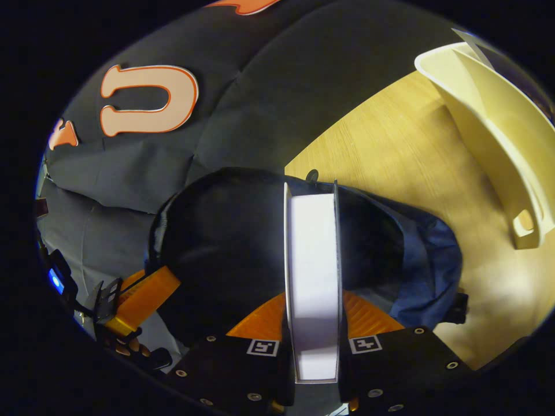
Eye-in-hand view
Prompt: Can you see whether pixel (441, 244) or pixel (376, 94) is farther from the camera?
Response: pixel (376, 94)

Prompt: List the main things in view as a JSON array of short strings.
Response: ["book held in the gripper", "black fabric with orange-edged lettering", "dark blue and black fabric item", "cream-coloured holder", "wooden table", "orange gripper fingers", "square black-and-white markers"]

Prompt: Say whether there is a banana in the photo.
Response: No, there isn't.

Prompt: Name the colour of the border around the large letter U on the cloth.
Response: Orange

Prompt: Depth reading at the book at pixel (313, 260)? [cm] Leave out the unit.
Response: 12

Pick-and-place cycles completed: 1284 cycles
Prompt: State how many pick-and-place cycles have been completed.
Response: 1284 pick-and-place cycles have been completed.

